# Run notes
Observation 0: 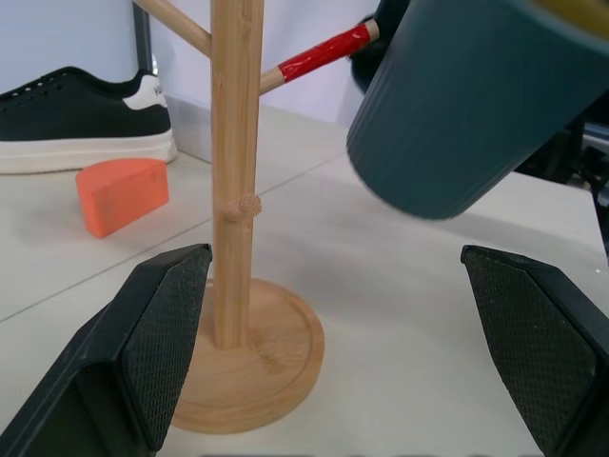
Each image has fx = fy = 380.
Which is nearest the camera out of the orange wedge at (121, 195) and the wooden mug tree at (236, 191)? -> The wooden mug tree.
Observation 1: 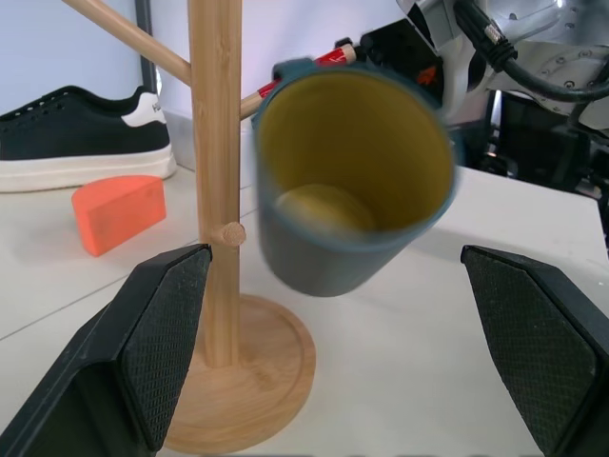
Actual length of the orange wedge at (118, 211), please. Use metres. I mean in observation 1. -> 0.093 meters.
